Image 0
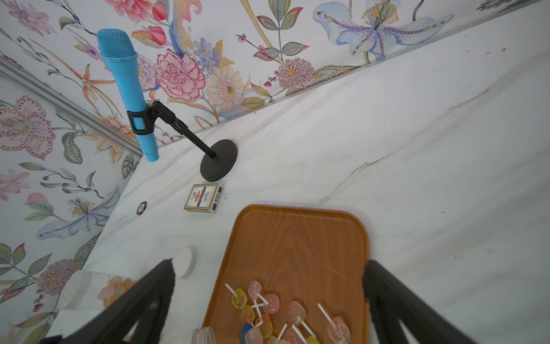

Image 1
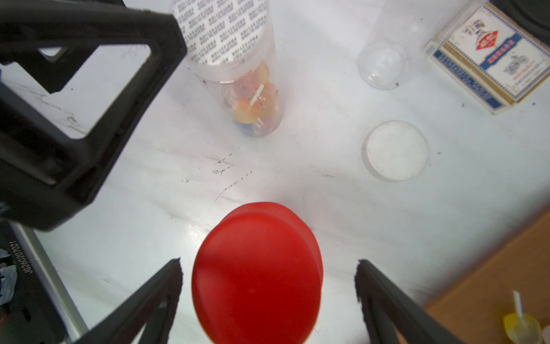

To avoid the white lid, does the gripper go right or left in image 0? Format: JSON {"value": "right"}
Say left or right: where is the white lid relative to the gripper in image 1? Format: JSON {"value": "right"}
